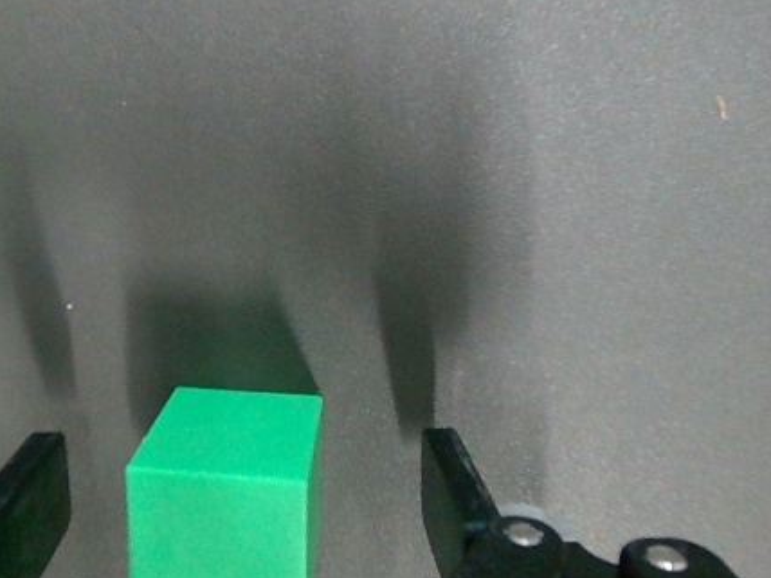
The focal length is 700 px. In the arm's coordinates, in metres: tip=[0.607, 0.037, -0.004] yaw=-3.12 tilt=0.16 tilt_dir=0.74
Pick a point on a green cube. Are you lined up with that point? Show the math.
Green cube: at (224, 503)
Going straight down, the gripper lands at: (246, 484)
Error right in the picture: about 0.001 m
Error up in the picture: about 0.015 m (measured in the arm's xy plane; from this camera angle, the point appears below the landing spot)
Picture right, in the arm's axes = (cos(yaw), sin(yaw)) = (cos(-3.12), sin(-3.12)) = (-1.000, -0.022)
Picture up, in the arm's axes = (-sin(yaw), cos(yaw)) = (0.022, -1.000)
Move = error right * picture right + error up * picture up = 0.001 * (-1.000, -0.022) + 0.015 * (0.022, -1.000) = (-0.001, -0.015) m
New position = tip + move = (0.607, 0.037) + (-0.001, -0.015) = (0.606, 0.022) m
Length of the move = sqrt((-0.001)^2 + (-0.015)^2) = 0.015 m
Lined up (within 0.02 m)? 0.015 < 0.02, so yes
